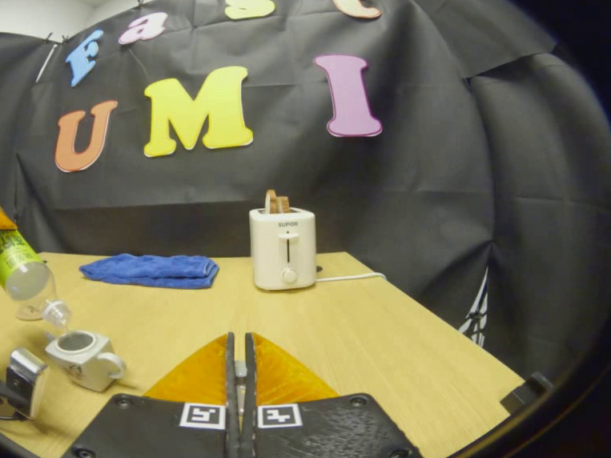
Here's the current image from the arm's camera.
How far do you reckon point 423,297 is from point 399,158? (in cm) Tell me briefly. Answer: Close to 48.6 cm.
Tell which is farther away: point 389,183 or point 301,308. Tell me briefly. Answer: I think point 389,183.
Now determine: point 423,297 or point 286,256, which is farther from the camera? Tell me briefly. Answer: Looks like point 423,297.
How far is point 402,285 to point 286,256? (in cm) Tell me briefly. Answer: Roughly 46.0 cm.
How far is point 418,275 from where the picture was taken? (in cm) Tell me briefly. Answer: Around 73.8 cm.
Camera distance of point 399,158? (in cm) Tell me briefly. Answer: Point 399,158 sits about 68.5 cm away.
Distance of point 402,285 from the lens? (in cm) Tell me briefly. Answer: I'd say 75.0 cm.
